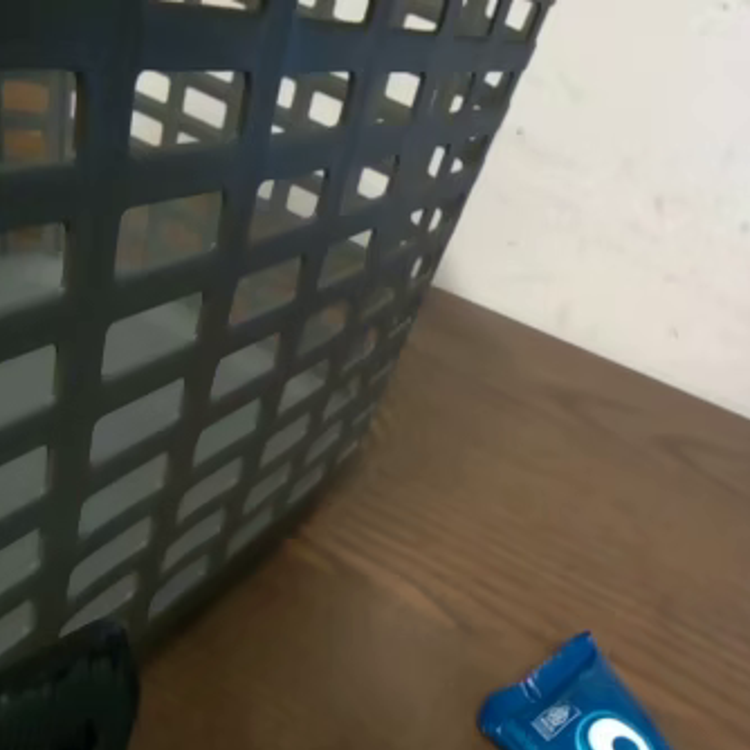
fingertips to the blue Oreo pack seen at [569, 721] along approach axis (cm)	12.2
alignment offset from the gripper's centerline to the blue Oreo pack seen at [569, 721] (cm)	3.6 right; 15.4 down
